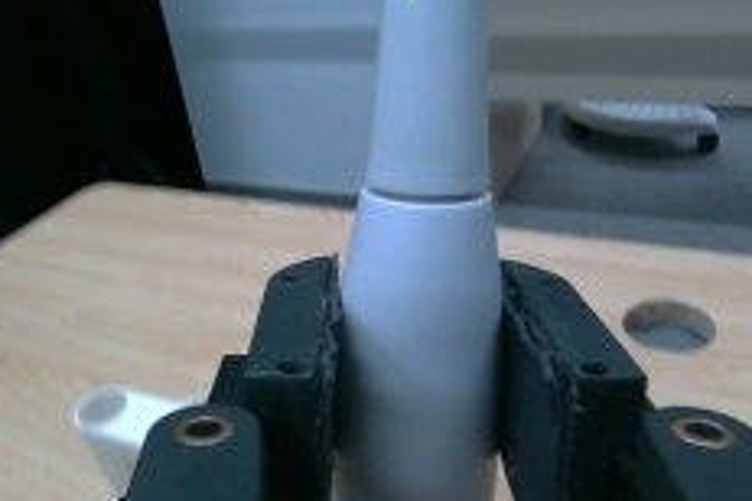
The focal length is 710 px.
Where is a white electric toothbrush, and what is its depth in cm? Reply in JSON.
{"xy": [418, 291], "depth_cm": 8.8}
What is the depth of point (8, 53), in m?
1.43
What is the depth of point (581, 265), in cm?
47.0
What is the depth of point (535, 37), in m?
1.36
